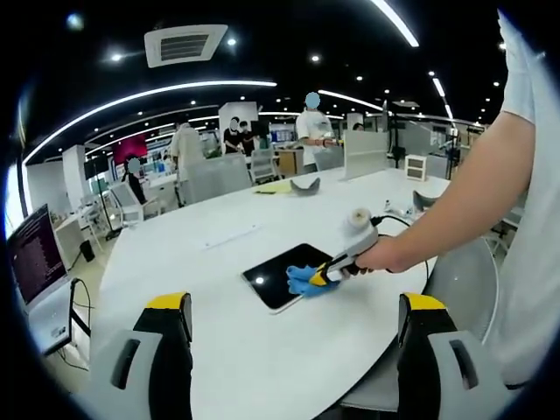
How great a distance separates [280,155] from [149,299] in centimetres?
497.1

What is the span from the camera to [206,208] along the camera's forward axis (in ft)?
3.231

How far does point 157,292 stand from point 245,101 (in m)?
6.519

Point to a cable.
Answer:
(381, 219)

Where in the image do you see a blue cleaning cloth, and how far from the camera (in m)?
[304,280], 0.409 m

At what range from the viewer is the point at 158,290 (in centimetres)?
39.2

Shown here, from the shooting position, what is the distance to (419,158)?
120.6 centimetres

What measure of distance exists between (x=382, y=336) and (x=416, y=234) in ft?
0.657

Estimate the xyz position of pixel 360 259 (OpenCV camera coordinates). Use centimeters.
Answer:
(12.6, 8.1, 31.5)

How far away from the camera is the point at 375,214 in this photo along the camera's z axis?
746 mm

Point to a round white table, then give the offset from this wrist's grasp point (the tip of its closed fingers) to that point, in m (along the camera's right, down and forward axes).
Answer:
(220, 350), offset (-0.131, 0.203, 0.136)

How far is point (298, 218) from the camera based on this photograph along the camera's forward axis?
77.6 cm

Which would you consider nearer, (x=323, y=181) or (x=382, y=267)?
(x=382, y=267)

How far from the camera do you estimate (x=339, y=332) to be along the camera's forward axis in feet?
0.955

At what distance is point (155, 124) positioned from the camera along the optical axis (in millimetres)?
4650

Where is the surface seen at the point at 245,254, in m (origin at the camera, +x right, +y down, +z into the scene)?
(-0.143, 0.123, 0.560)

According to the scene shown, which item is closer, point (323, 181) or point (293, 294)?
point (293, 294)

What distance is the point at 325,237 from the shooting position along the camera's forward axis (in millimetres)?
617

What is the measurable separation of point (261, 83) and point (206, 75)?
1.441 meters

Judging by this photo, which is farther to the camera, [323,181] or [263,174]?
[263,174]

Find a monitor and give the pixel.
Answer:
[35,255]

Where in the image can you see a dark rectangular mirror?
(280, 273)
